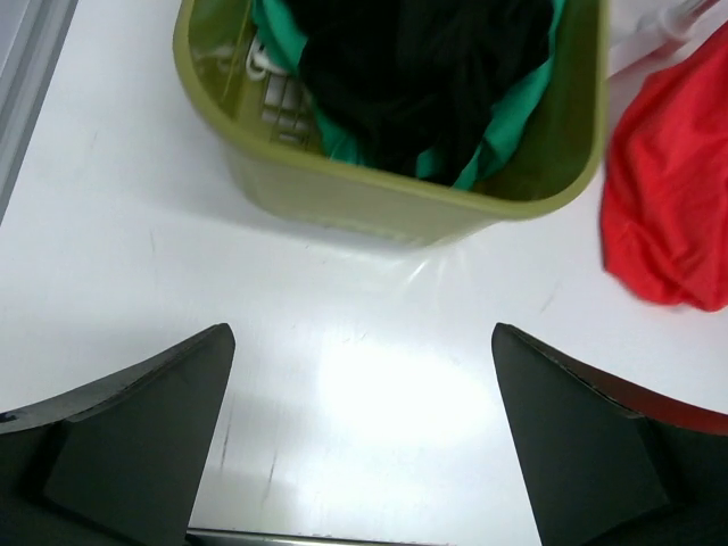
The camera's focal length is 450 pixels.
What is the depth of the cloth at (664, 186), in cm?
45.4
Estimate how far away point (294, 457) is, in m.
0.37
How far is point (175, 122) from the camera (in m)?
0.40
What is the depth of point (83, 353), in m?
0.35
